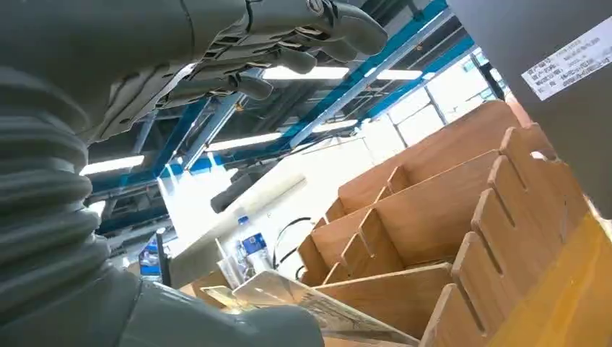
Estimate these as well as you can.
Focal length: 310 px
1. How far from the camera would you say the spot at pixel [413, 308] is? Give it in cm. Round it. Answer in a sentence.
It's 14 cm away.
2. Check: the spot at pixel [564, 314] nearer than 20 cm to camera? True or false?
True
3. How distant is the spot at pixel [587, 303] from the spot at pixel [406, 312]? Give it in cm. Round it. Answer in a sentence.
The distance is about 8 cm.
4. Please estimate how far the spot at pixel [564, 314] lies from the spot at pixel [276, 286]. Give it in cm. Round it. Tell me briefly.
12 cm or so.
